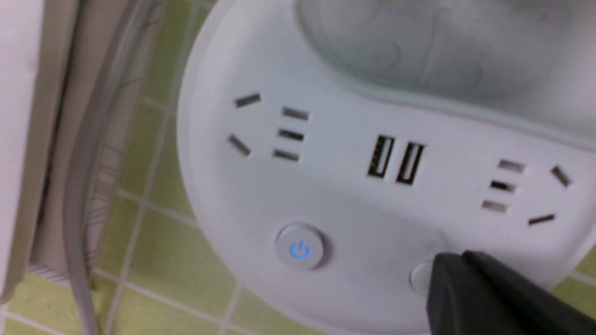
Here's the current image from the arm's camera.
Q: i need the depth for the surface at x=560, y=238
A: 12.8 cm
Q: How far is the surface at x=444, y=139 from the surface at x=127, y=151?
A: 11.6 cm
Q: Of the surface at x=127, y=151 and the surface at x=467, y=142, which lies nearer to the camera?
A: the surface at x=467, y=142
Q: In this picture, how far from the camera is the surface at x=64, y=291?
A: 18.6 cm
Q: Checking: how far is the surface at x=64, y=291 from the surface at x=343, y=226?
A: 13.4 cm
Q: How far are the surface at x=560, y=238 and the surface at x=467, y=142 from each other?
A: 4.3 cm
